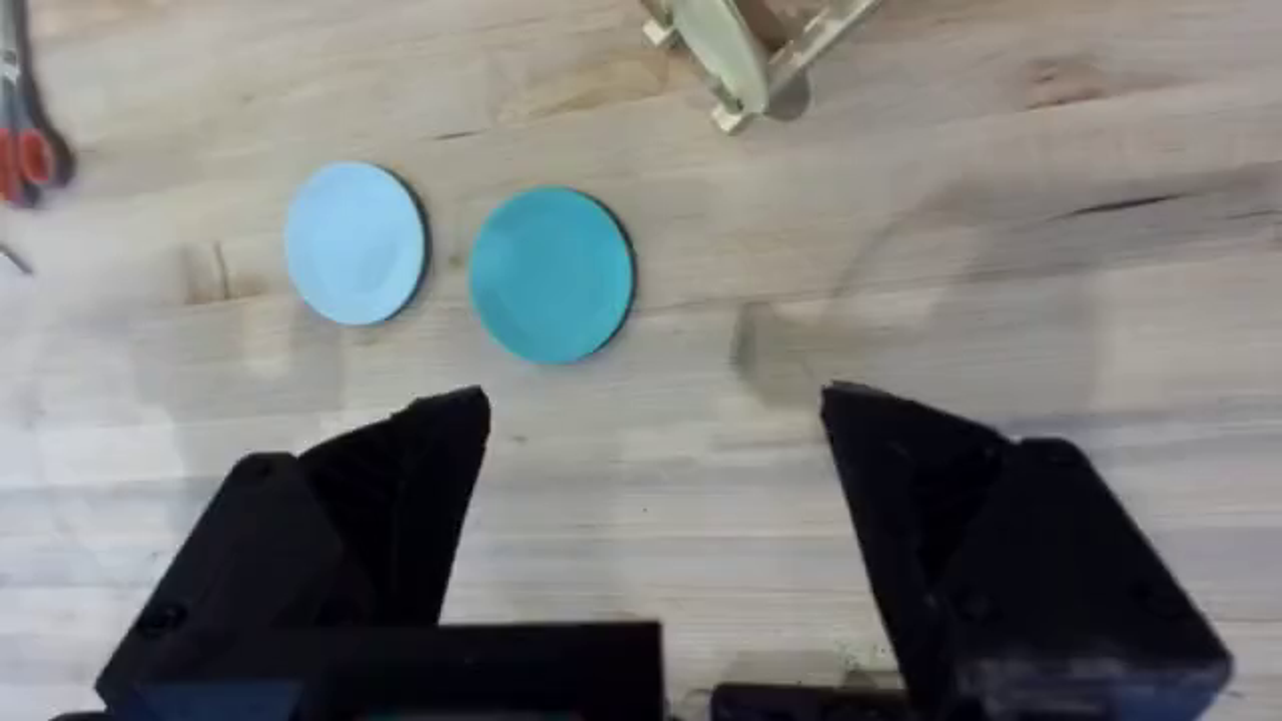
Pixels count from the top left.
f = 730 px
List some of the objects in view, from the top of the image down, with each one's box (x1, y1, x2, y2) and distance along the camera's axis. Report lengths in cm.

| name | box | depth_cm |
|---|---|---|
| scissors with red handle | [0, 0, 68, 208] | 59.4 |
| light blue round plate | [284, 162, 427, 324] | 52.4 |
| light blue round plate | [469, 188, 635, 365] | 48.3 |

